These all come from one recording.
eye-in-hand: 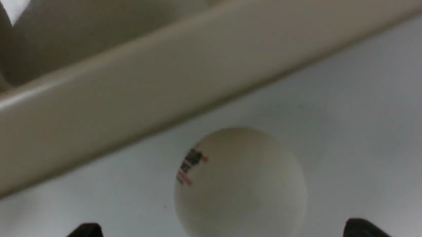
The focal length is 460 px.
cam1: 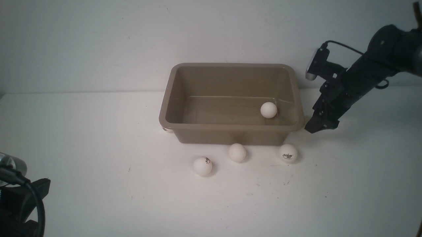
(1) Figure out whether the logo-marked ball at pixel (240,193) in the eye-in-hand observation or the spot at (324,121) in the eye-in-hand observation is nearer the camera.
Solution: Closer: the logo-marked ball at pixel (240,193) in the eye-in-hand observation
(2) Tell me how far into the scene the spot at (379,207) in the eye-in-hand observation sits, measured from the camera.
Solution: 6.3 inches, roughly.
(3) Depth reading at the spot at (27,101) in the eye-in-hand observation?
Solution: Estimated at 2.6 inches.
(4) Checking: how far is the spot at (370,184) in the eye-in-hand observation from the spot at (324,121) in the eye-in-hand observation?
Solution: I get 1.1 inches.
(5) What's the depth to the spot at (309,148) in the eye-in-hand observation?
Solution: Depth: 6.3 inches.
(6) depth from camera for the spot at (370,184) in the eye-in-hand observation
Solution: Maybe 6.3 inches.
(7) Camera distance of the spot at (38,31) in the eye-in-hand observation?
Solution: The camera is 6.2 inches from the spot at (38,31) in the eye-in-hand observation.
